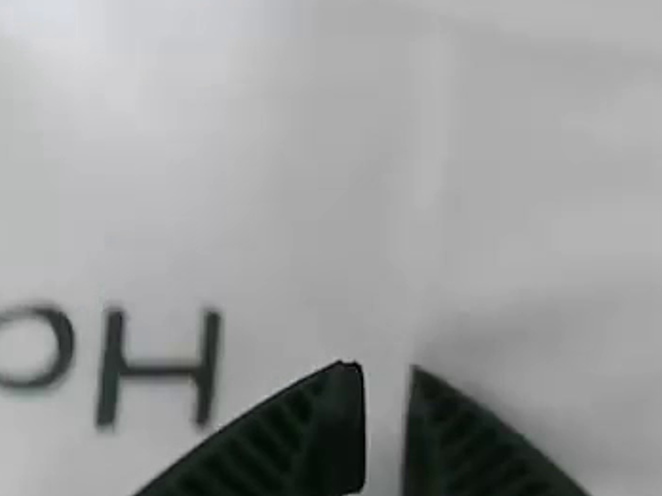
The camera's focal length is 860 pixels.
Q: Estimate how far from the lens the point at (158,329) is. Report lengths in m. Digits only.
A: 0.142
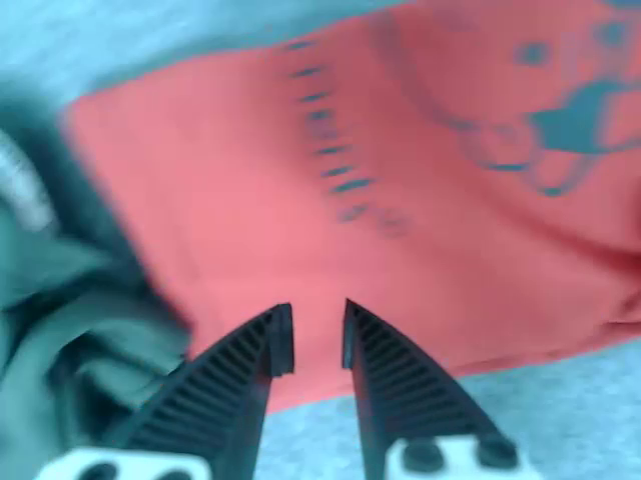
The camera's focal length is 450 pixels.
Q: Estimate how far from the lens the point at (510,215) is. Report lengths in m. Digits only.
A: 0.157
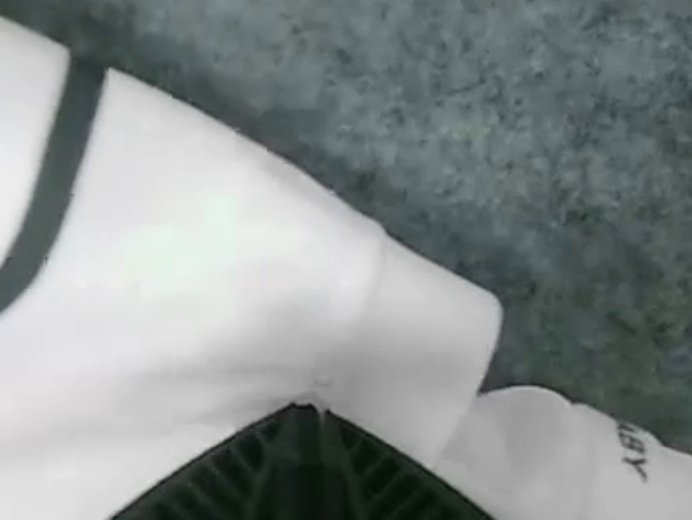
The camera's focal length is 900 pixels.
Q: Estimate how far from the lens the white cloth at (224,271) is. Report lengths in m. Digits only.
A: 0.129
